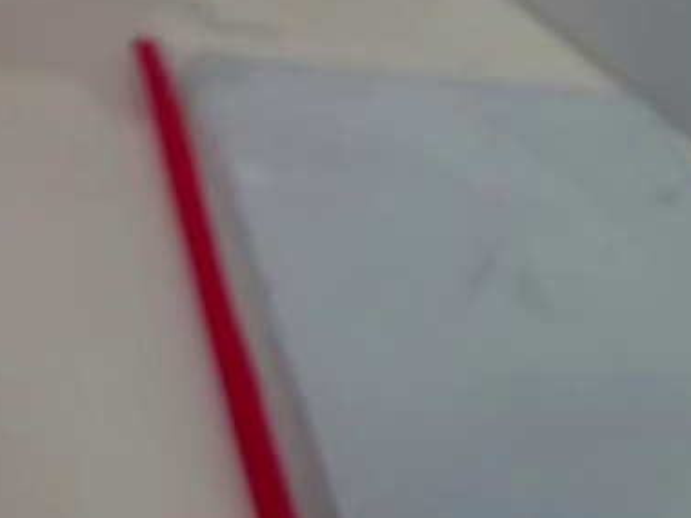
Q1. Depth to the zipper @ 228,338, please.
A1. The camera is 12.3 inches from the zipper @ 228,338.

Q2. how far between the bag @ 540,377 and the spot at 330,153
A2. I get 4.3 inches.

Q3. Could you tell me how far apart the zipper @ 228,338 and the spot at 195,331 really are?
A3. 0.4 inches or so.

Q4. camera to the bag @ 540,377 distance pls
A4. 13.5 inches.

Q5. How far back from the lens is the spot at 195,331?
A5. Approximately 12.3 inches.

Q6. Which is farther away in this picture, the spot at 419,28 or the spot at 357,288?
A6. The spot at 419,28 lies farther out.

